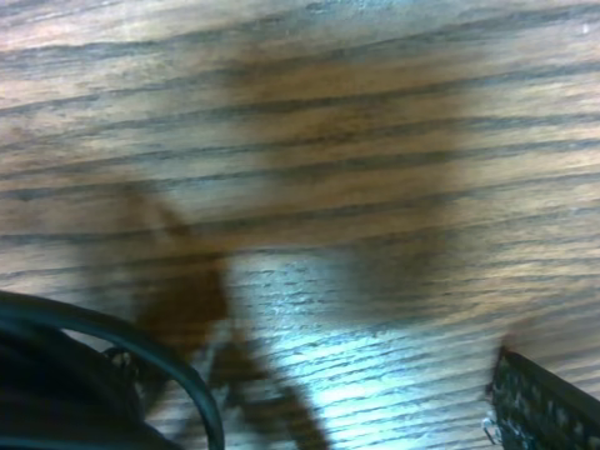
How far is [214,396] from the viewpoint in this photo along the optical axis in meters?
0.103

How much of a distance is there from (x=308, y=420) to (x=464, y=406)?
0.040 metres

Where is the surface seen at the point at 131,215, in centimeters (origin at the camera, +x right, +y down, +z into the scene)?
(-3.5, -0.2, 8.7)

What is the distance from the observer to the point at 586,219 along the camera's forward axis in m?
0.081

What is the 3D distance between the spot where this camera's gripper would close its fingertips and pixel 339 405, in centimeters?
1.4

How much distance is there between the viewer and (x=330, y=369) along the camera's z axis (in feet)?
0.322

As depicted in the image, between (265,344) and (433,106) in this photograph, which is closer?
(433,106)

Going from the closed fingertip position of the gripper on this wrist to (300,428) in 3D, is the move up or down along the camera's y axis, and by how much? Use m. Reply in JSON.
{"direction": "down", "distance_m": 0.018}

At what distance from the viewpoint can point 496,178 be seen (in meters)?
0.080

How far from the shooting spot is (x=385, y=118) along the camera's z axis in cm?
7.7

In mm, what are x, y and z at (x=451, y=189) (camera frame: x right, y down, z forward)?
(31, -7, 81)

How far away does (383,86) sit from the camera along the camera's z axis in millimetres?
75

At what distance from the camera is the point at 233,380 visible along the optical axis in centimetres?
10.1

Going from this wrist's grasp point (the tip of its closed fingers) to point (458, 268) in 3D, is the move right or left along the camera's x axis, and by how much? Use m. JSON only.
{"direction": "right", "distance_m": 0.030}

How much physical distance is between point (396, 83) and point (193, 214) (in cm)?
4.9

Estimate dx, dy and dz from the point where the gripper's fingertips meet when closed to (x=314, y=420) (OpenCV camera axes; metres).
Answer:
(-0.001, 0.016, 0.009)

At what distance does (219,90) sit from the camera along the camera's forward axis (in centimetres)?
7.7

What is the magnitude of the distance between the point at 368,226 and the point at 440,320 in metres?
0.029

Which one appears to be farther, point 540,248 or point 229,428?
point 229,428

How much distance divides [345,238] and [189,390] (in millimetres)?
52

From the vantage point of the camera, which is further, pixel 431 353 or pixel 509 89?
pixel 431 353

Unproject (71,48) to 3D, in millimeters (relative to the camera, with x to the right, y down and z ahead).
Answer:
(-42, -33, 76)

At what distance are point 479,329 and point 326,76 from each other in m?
0.066

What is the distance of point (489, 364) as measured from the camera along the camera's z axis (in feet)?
0.312

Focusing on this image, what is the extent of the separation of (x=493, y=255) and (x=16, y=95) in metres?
0.101
